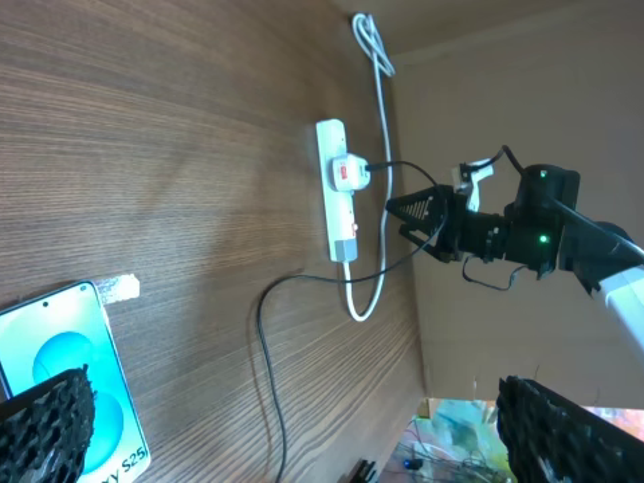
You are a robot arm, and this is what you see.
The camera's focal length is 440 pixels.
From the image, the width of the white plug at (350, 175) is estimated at 2 in.
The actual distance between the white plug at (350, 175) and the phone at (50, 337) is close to 16 in.
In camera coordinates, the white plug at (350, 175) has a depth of 23 in.
